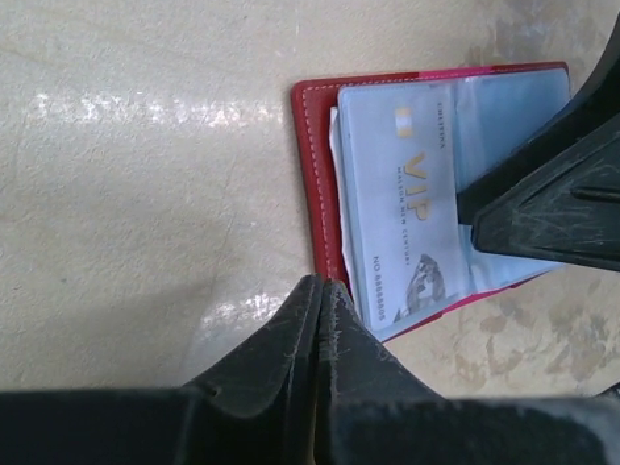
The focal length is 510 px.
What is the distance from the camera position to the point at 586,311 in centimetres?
28.5

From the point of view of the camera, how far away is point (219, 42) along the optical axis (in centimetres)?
16.1

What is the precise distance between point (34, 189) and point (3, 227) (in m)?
0.012

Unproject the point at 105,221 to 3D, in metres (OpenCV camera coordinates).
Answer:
(-0.058, -0.003, 0.151)

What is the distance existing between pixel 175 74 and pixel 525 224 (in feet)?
0.395

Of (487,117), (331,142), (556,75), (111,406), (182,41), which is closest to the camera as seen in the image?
(111,406)

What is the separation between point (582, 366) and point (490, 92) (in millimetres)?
176

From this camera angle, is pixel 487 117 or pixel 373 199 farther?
pixel 487 117

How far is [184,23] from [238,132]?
0.120 feet

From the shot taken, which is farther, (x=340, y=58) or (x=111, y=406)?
(x=340, y=58)

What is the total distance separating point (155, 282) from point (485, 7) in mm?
181

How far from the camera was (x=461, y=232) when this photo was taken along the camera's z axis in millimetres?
214

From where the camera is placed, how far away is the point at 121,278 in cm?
15.5

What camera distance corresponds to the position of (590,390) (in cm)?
29.4

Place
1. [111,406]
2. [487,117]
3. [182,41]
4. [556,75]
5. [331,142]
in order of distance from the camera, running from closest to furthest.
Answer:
[111,406] < [182,41] < [331,142] < [487,117] < [556,75]

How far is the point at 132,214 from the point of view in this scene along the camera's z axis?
0.154m

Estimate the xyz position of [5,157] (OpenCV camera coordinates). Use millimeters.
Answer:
(-78, -20, 137)

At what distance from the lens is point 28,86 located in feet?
0.451

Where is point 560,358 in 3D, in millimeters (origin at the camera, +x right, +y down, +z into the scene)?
(138, 70, 275)

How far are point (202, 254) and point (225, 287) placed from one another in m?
0.014

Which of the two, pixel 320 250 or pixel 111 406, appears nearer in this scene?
pixel 111 406

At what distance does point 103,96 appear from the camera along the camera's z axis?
0.146 metres

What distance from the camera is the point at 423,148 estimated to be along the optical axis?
19.8cm
